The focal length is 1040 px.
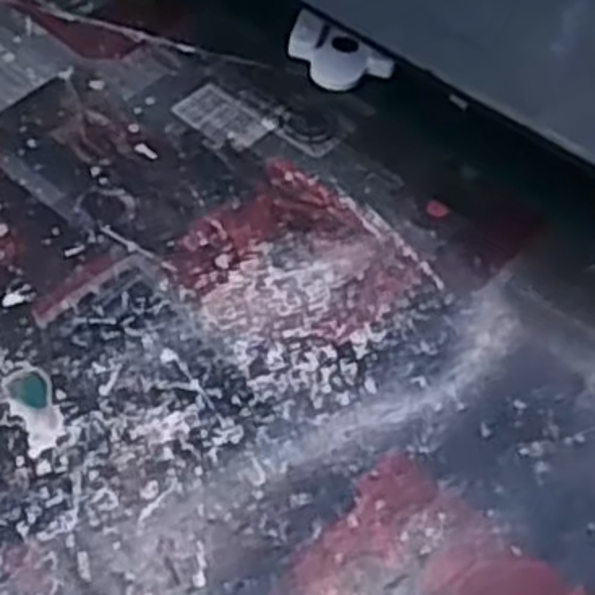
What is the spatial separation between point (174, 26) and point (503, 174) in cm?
14.8

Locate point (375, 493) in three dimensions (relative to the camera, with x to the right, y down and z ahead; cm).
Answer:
(2.2, 5.7, 30.8)

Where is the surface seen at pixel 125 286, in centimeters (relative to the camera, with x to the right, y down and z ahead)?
(-5.7, -0.4, 34.3)

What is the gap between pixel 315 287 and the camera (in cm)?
35.3

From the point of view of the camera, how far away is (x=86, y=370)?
0.321 m

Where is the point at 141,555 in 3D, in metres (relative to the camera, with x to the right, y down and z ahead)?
(-0.043, 0.072, 0.287)

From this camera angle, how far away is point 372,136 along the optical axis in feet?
1.315

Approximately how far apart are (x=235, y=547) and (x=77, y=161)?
0.160 m

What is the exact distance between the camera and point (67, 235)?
1.162 feet

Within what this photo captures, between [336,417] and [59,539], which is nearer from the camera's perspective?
[59,539]

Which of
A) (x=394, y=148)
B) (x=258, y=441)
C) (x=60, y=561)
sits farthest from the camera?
(x=394, y=148)

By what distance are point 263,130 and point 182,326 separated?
0.325 ft

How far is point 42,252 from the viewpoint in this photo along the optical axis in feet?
1.144

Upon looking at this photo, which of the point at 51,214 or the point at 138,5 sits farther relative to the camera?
the point at 138,5

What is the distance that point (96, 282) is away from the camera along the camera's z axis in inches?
13.47

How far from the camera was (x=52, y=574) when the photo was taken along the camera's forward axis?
282 millimetres

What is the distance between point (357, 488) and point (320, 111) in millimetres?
163

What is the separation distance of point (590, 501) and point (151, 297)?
0.148 m

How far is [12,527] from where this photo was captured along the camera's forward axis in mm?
288

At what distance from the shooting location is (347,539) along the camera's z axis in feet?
0.980

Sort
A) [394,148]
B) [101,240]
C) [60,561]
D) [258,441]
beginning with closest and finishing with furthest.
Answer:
[60,561], [258,441], [101,240], [394,148]

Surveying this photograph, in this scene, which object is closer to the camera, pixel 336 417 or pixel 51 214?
pixel 336 417

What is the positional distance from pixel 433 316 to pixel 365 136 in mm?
86
